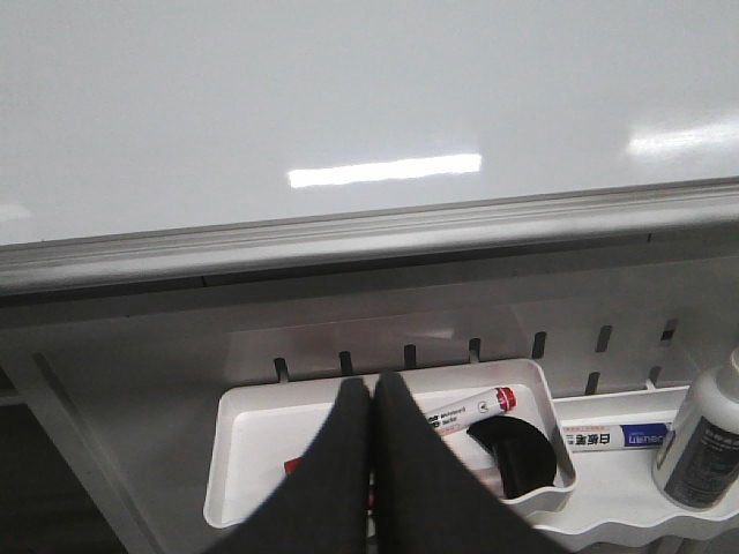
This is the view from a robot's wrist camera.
Q: What depth would a depth sensor at the camera report for pixel [276, 46]?
A) 0.109m B) 0.237m
A: B
Q: how far between pixel [538, 166] and pixel [276, 46]
A) 0.123m B) 0.058m
A: A
Q: Please report the distance between the lens and pixel [30, 391].
A) 0.533m B) 0.343m
A: B
Q: Guess how far pixel [312, 170] is from the lens.
A) 0.117m B) 0.056m C) 0.245m
A: C
Q: Could you estimate how far pixel [536, 90] is from the camera?
A) 0.242m B) 0.110m
A: A
Q: Given pixel [592, 178] and pixel [418, 519], return the one farther from the camera.
A) pixel [592, 178] B) pixel [418, 519]
A: A
